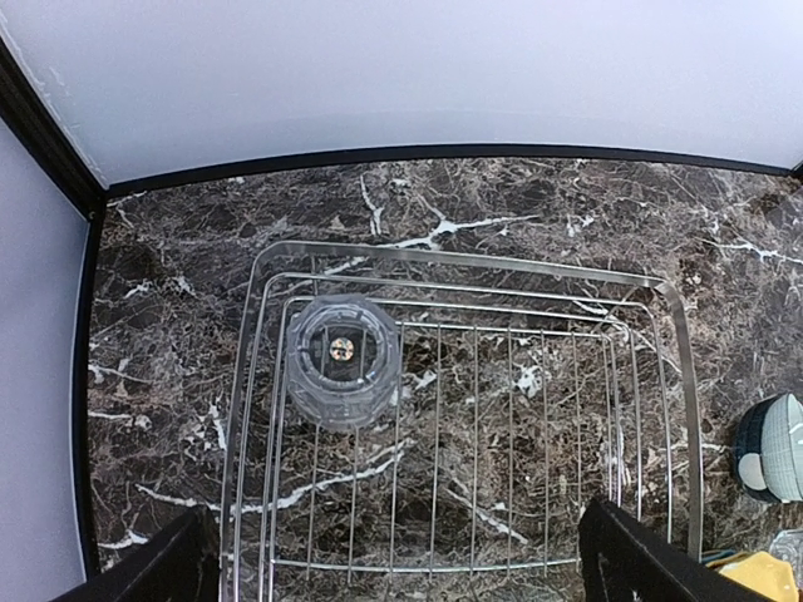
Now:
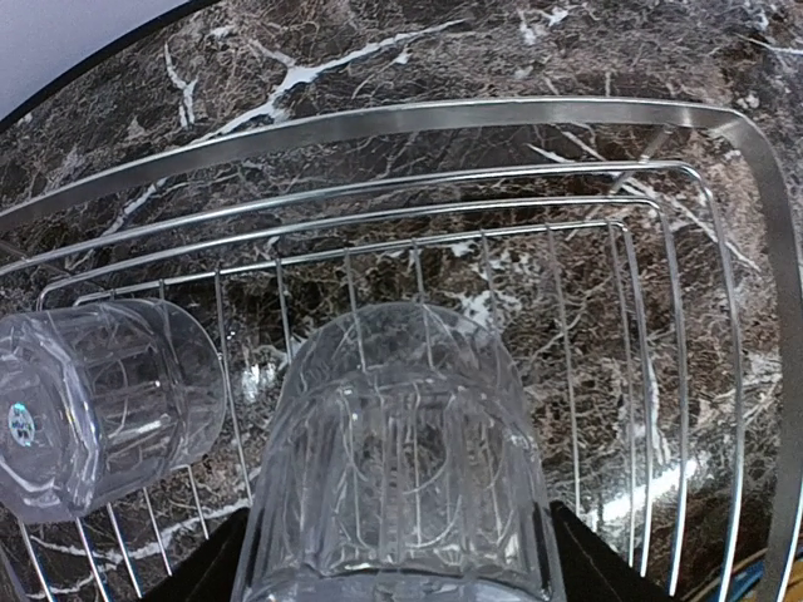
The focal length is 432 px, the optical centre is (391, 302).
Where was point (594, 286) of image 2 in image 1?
[590, 373]
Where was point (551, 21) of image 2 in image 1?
[584, 224]
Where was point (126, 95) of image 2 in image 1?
[330, 199]
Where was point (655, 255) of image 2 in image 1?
[625, 361]
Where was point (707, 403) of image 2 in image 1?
[653, 452]
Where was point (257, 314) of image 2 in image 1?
[408, 354]
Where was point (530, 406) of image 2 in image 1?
[551, 433]
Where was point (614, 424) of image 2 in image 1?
[597, 453]
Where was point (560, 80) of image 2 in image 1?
[584, 260]
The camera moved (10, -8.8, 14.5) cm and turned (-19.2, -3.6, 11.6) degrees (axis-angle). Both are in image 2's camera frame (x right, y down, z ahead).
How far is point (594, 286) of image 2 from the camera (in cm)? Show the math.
Match in image 1: (590, 373)
Lens distortion: too large to triangulate
Depth ~ 20.5 cm
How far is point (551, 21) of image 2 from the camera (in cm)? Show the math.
Match in image 1: (584, 224)
Lens distortion: too large to triangulate
Depth ~ 21.1 cm
